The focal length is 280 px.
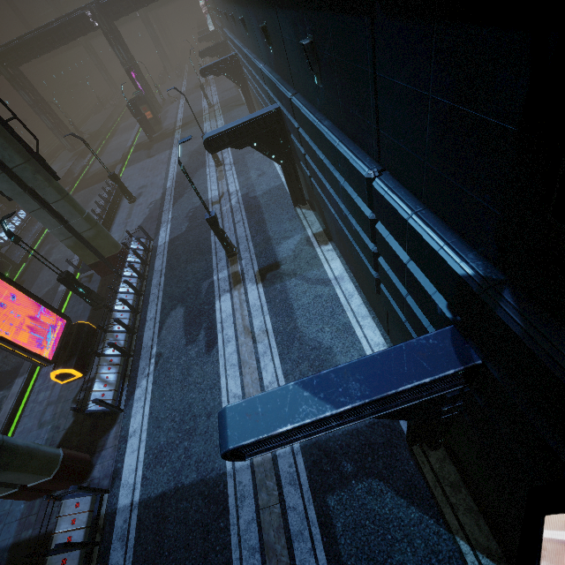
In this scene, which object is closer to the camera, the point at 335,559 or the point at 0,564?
the point at 335,559

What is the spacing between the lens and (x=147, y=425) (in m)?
9.74

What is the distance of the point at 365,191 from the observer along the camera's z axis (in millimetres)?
5355

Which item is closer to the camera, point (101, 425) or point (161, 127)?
point (101, 425)

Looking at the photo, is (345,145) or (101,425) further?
(101,425)

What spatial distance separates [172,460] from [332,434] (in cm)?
503

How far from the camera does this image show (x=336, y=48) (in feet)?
15.7

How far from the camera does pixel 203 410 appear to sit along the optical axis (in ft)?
31.2

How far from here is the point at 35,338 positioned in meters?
15.5

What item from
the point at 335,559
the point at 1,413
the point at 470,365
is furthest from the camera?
the point at 1,413

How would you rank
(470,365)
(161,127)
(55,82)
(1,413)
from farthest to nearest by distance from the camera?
(55,82) → (161,127) → (1,413) → (470,365)

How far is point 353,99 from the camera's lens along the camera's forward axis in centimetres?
488

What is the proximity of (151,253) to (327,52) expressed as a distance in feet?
48.5

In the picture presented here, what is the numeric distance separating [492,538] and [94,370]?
14058mm

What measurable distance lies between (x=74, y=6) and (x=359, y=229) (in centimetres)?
10747

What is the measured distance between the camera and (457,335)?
12.2 feet

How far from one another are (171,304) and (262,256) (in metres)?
4.88

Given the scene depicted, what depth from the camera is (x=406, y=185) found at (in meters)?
4.19

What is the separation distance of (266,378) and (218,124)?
2838cm

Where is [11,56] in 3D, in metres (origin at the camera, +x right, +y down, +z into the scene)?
(-32.00, -26.78, 33.41)

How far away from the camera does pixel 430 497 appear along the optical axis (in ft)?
21.2

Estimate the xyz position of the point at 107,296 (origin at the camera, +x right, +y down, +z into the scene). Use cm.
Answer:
(-959, 75, 1545)

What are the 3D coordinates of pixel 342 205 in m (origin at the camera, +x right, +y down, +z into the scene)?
(1.67, -2.13, 7.79)
